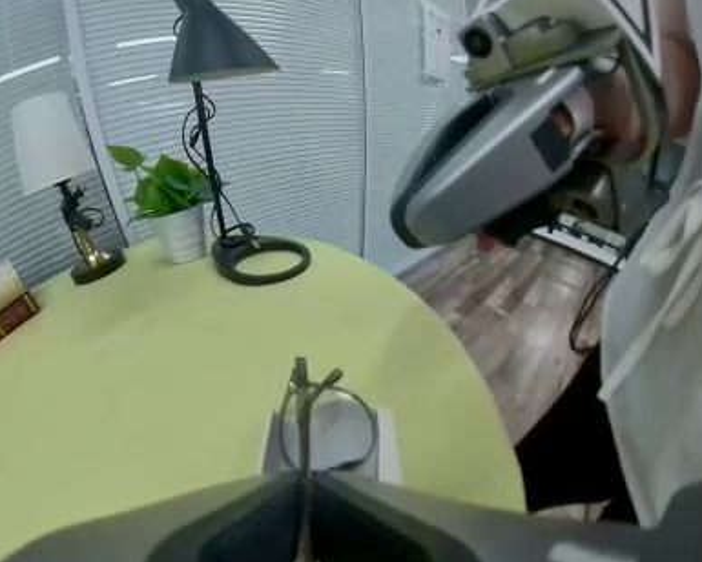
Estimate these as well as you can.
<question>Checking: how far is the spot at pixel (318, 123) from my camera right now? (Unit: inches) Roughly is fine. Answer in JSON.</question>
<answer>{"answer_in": 45}</answer>
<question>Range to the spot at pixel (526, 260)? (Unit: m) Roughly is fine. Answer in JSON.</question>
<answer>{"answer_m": 2.55}</answer>
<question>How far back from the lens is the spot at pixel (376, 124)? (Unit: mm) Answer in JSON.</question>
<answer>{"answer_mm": 1387}</answer>
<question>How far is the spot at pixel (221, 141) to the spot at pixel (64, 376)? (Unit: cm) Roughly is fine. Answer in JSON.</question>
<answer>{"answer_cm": 88}</answer>
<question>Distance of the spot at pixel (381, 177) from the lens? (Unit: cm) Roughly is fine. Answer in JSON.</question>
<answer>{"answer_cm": 156}</answer>
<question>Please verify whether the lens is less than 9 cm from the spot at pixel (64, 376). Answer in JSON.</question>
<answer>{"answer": false}</answer>
